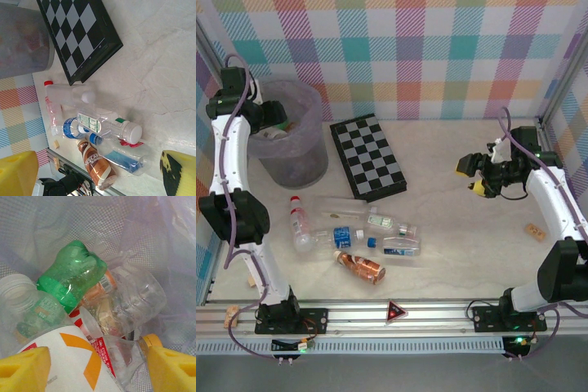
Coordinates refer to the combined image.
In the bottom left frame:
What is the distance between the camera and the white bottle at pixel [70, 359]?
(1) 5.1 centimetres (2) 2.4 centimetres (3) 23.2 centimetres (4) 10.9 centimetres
4
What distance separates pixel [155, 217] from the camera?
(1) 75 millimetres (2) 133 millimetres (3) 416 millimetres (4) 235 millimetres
2
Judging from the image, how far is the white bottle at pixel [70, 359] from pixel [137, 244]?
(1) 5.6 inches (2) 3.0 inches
1
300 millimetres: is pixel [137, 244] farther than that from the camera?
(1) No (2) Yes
1
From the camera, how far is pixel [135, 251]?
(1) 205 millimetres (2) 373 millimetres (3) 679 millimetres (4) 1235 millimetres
1
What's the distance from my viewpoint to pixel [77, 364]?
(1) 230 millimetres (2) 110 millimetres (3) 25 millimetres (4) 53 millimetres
2
